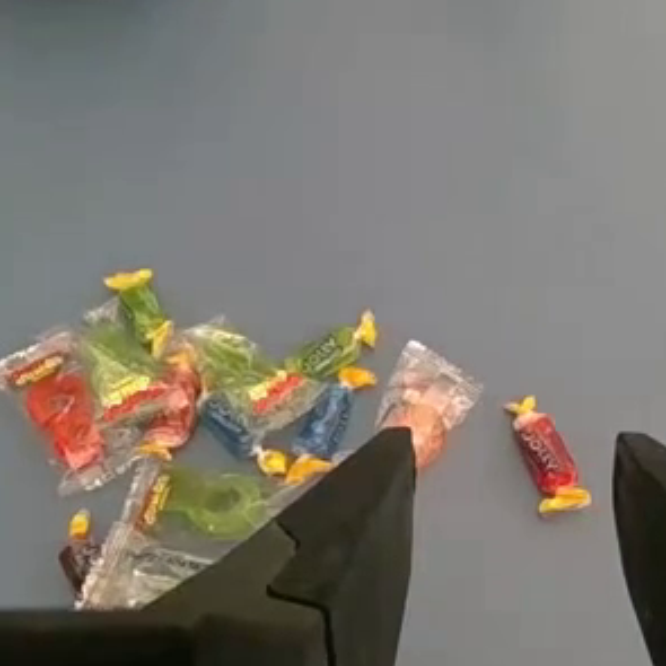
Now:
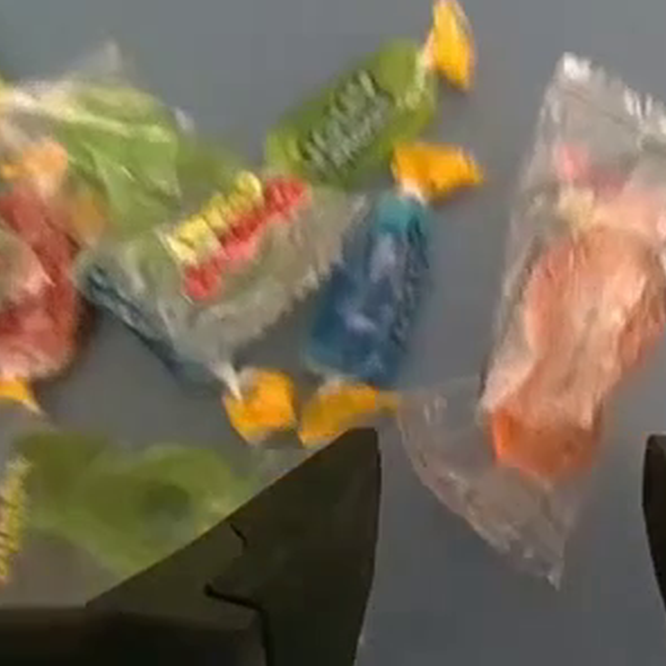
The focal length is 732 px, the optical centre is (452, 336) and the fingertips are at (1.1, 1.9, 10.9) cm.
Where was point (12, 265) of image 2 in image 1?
[175, 396]
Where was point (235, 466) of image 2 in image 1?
[262, 486]
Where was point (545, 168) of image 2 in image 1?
[399, 380]
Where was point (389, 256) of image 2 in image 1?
[334, 407]
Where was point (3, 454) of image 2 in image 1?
[153, 476]
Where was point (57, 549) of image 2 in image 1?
[177, 514]
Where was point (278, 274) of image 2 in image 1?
[290, 408]
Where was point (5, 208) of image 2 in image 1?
[168, 375]
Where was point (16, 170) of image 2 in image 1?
[177, 359]
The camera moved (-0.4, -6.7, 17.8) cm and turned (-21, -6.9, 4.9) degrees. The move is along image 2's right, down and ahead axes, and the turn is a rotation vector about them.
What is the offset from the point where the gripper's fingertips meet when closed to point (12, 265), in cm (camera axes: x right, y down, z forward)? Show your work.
Same point in image 1: (175, 396)
Lens distortion: small
Corrected for the turn = (175, 396) rotated by (21, 6.9, -4.9) degrees = (260, 145)
Shift in x = 260 - 12 = 248 px
Pixels from centre = 260 - 452 = -192 px
Depth = (focal length * move right - pixels from centre * move ahead) / shift = (732 * (-0.4) - (-192) * 17.8) / 248 = (-292.8 - (-3417.6)) / 248 = 3124.8 / 248 = 12.6 cm
Right of the camera = (x - centre x) * depth / focal length = (12 - 452) * 12.6 / 732 = -7.6 cm
Down from the camera = (y - centre y) * depth / focal length = (265 - 336) * 12.6 / 732 = -1.2 cm
Offset = (right, down, depth) - fingertips = (-7.6, -1.2, 12.6) - (1.1, 1.9, 10.9) = (-8.7, -3.1, 1.7) cm
Between the fingers? no
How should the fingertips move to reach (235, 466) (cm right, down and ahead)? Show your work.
Same point in image 1: (262, 486)
Lens distortion: small
Corrected for the turn = (262, 486) rotated by (21, 6.9, -4.9) degrees = (357, 226)
Shift in y = 226 - 466 = -240 px
Pixels from centre = 226 - 336 = -110 px
Depth = (focal length * move down - pixels from centre * move ahead) / shift = (732 * (-6.7) - (-110) * 17.8) / (-240) = (-4904.4 - (-1958)) / (-240) = -2946.4 / (-240) = 12.3 cm
Right of the camera = (x - centre x) * depth / focal length = (235 - 452) * 12.3 / 732 = -3.6 cm
Down from the camera = (y - centre y) * depth / focal length = (466 - 336) * 12.3 / 732 = 2.2 cm
Offset = (right, down, depth) - fingertips = (-3.6, 2.2, 12.3) - (1.1, 1.9, 10.9) = (-4.7, 0.3, 1.4) cm
Between the fingers? maybe
